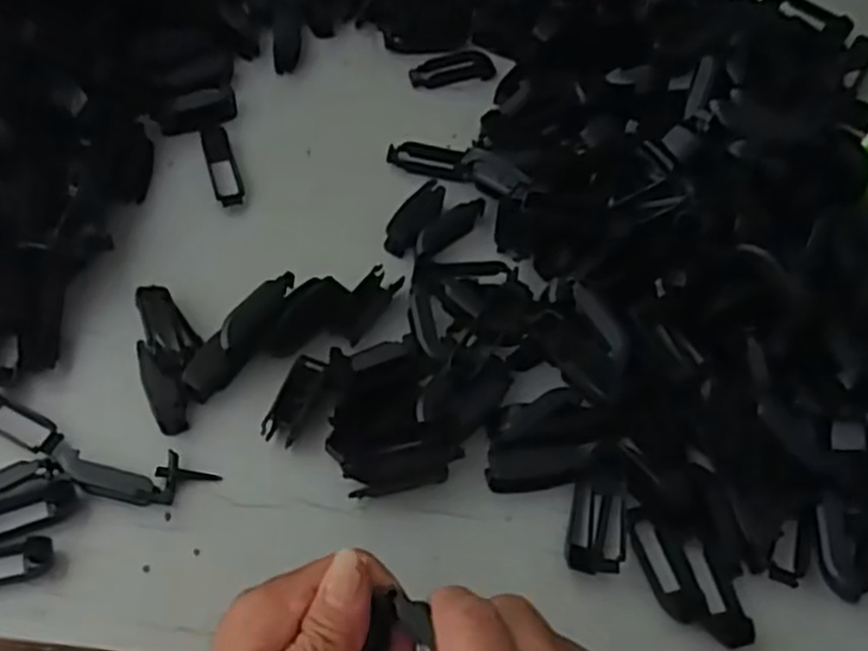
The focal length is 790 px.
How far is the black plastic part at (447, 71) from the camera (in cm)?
51.6
